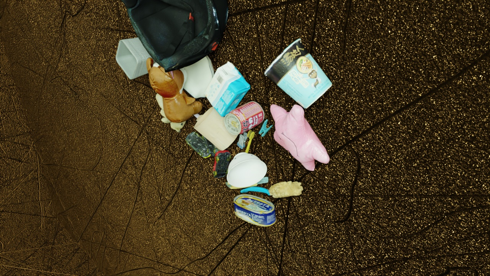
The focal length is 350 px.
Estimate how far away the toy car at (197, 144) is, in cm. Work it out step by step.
Opposite edges: (188, 134), (211, 155)
Real size ≈ 10.2 cm
Size in the image = √((211 − 188)² + (155 − 134)²) = 31 px
Distance from the camera = focal length × real size / size in the image = 350 × 10.2 / 31 = 115.2 cm
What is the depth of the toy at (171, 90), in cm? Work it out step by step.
Opposite edges: (149, 57), (188, 119)
Real size ≈ 20.9 cm
Size in the image = √((188 − 149)² + (119 − 57)²) = 73 px
Distance from the camera = focal length × real size / size in the image = 350 × 20.9 / 73 = 100.2 cm
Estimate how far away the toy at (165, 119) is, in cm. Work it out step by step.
Opposite edges: (155, 95), (184, 125)
Real size ≈ 13.7 cm
Size in the image = √((184 − 155)² + (125 − 95)²) = 42 px
Distance from the camera = focal length × real size / size in the image = 350 × 13.7 / 42 = 114.2 cm
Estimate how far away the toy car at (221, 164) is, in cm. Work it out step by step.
Opposite edges: (223, 150), (219, 178)
Real size ≈ 8.9 cm
Size in the image = √((223 − 219)² + (178 − 150)²) = 28 px
Distance from the camera = focal length × real size / size in the image = 350 × 8.9 / 28 = 111.2 cm
